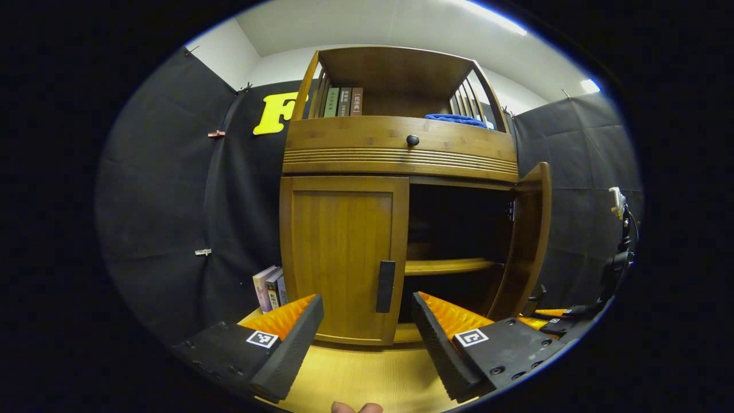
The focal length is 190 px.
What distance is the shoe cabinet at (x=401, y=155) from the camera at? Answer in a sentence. The shoe cabinet at (x=401, y=155) has a depth from the camera of 35.7 centimetres.
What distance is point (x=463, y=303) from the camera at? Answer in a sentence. Point (x=463, y=303) has a depth from the camera of 53.1 centimetres.
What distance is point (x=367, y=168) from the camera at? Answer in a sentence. Point (x=367, y=168) has a depth from the camera of 36.4 centimetres.
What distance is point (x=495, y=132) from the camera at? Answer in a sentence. Point (x=495, y=132) has a depth from the camera of 32.2 centimetres.
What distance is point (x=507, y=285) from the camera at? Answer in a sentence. Point (x=507, y=285) has a depth from the camera of 30.6 centimetres.
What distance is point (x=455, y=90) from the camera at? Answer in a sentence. Point (x=455, y=90) has a depth from the camera of 58.7 centimetres.
